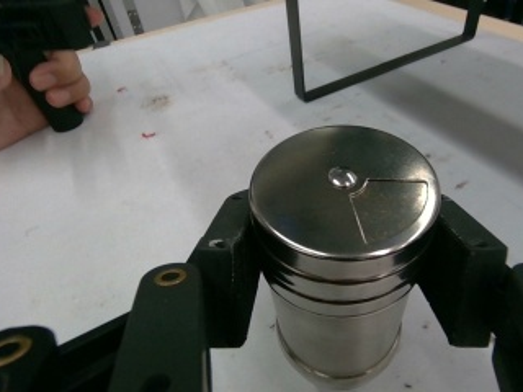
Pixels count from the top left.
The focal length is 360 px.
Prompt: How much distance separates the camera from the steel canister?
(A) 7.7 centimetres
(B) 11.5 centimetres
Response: (A) 7.7 centimetres

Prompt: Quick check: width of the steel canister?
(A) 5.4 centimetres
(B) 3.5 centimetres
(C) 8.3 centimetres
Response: (B) 3.5 centimetres

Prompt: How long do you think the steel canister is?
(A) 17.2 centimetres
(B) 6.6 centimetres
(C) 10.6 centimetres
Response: (B) 6.6 centimetres

